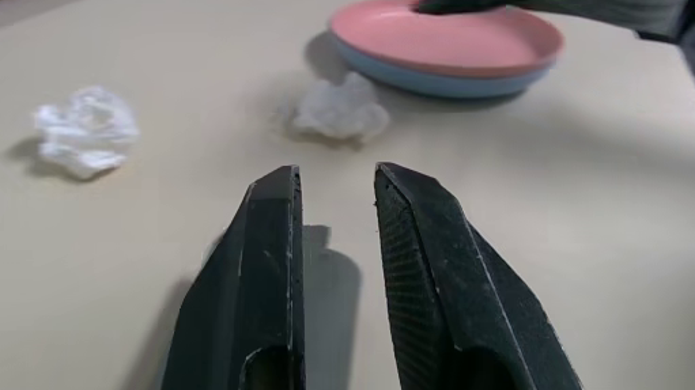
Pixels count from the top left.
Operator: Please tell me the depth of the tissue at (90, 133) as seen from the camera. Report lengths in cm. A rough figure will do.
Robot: 31 centimetres.
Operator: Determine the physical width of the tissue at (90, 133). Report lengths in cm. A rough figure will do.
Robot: 6 centimetres.
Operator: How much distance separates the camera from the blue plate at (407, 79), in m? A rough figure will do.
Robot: 0.40 metres.
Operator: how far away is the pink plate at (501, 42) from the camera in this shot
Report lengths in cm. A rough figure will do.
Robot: 51 centimetres.
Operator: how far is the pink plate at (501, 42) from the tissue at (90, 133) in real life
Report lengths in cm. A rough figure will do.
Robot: 38 centimetres.
